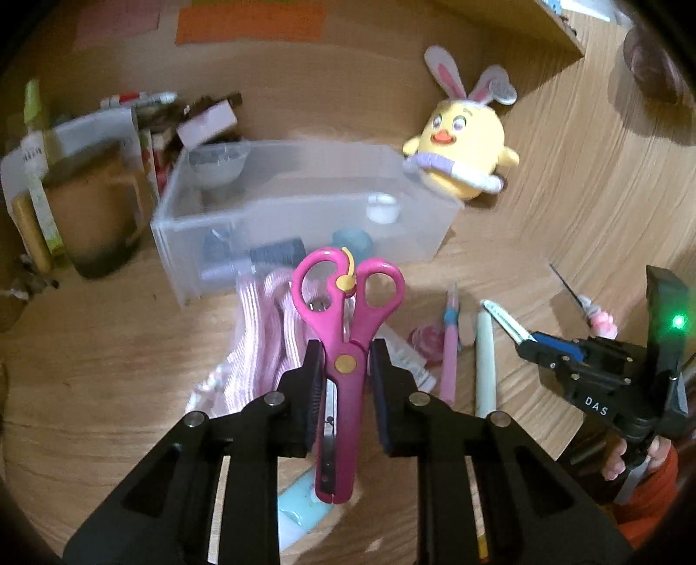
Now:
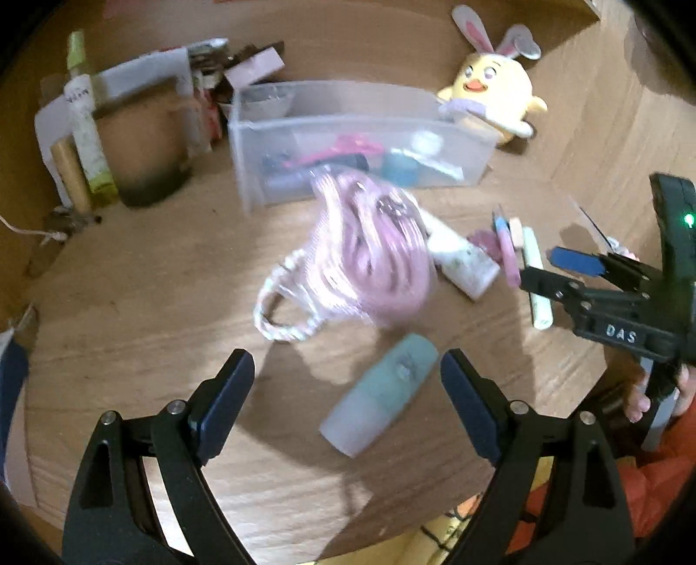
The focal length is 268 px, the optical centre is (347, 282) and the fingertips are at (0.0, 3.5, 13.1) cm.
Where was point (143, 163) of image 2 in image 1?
[90, 237]
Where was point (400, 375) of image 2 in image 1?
[313, 500]
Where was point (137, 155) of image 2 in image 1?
[83, 229]
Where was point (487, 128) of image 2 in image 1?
[453, 185]
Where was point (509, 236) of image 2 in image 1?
[456, 333]
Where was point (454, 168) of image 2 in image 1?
[411, 241]
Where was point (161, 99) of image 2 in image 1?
[101, 174]
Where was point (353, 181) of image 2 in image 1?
[283, 282]
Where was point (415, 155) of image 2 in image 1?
[369, 228]
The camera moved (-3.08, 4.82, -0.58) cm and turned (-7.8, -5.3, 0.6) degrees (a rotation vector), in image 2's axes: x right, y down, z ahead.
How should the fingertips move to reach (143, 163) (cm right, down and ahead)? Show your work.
Match in image 1: (90, 237)
Lens distortion: too large to triangulate
Depth ~ 16.6 cm
Right of the camera ~ -17.9 cm
Down from the camera ~ -10.4 cm
From the fingertips = (right, down, depth) - fingertips = (-17.9, -10.4, 16.6) - (0.0, 3.5, 13.1) = (-17.9, -13.9, 3.5) cm
If I closed now, would that point be between the fingertips? no
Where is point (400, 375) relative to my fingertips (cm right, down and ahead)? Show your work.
Match in image 1: (313, 500)
Lens distortion: too large to triangulate
Depth ~ 12.0 cm
Right of the camera ~ 2.5 cm
Down from the camera ~ 4.5 cm
From the fingertips = (right, down, depth) - fingertips = (2.5, 4.5, 12.0) - (0.0, 3.5, 13.1) = (2.5, 1.0, -1.1) cm
If I closed now, would that point be between the fingertips? maybe
